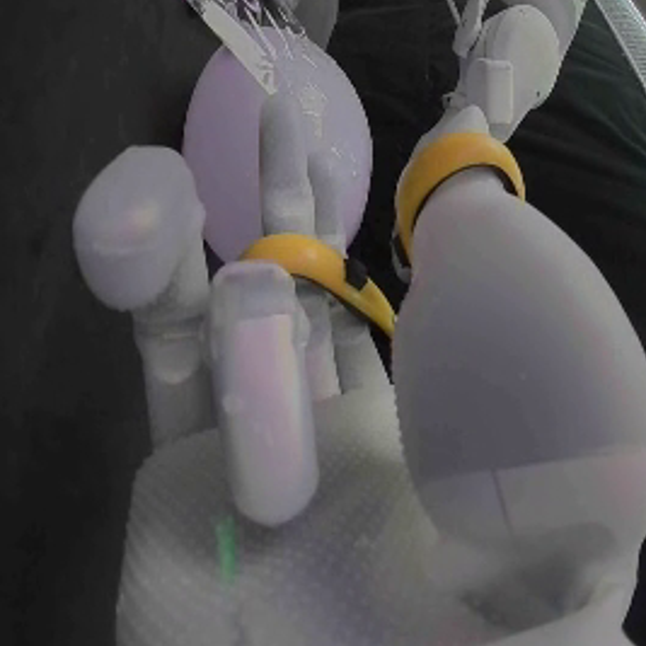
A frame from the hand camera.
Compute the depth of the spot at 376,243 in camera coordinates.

32.9 inches

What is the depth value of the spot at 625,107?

37.3 inches

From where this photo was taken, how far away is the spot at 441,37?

41.8 inches

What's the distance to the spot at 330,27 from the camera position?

25.1 inches

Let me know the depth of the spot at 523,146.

36.0 inches

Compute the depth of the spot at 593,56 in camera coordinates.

40.8 inches

